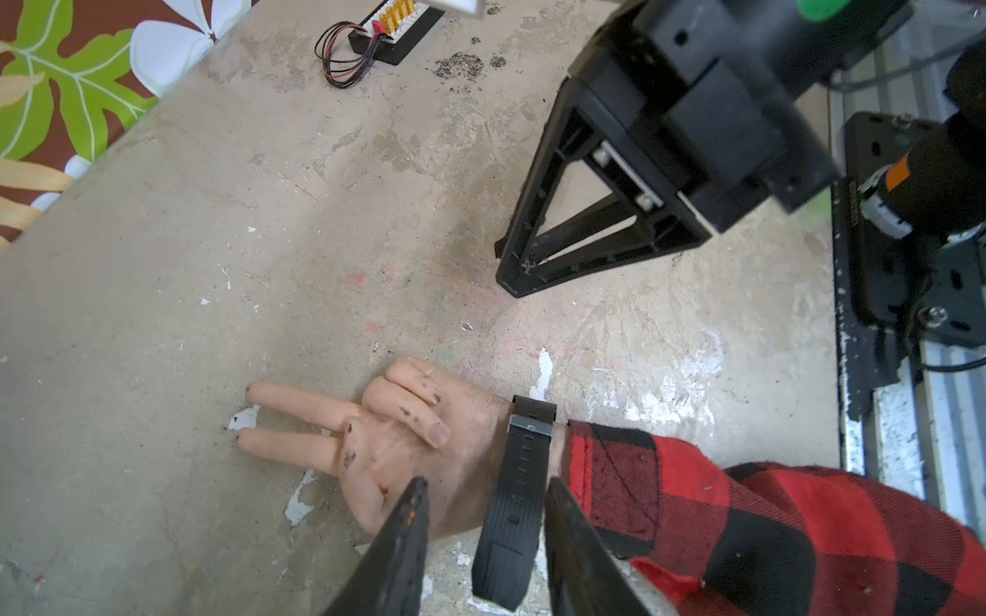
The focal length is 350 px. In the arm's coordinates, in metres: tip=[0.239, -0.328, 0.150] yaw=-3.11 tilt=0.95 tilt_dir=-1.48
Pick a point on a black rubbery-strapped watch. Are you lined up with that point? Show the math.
Black rubbery-strapped watch: pixel (511, 527)
Going straight down, the gripper lands at: (501, 497)
Offset right in the picture ≈ 0.004 m
Offset up in the picture ≈ -0.010 m
Picture right, in the arm's axes = (cos(yaw), sin(yaw)) = (cos(-3.11), sin(-3.11)) = (-1.000, -0.032)
Picture up, in the arm's axes = (-sin(yaw), cos(yaw)) = (0.032, -1.000)
Move = offset right × picture right + offset up × picture up = 0.004 × (-1.000, -0.032) + (-0.010) × (0.032, -1.000) = (-0.004, 0.010) m
Goal = tip + move = (0.239, -0.328) + (-0.004, 0.010) = (0.235, -0.318) m
Length of the move = √((-0.004)² + 0.010²) = 0.011 m
Lined up (within 0.02 m)? 0.011 < 0.02, so yes
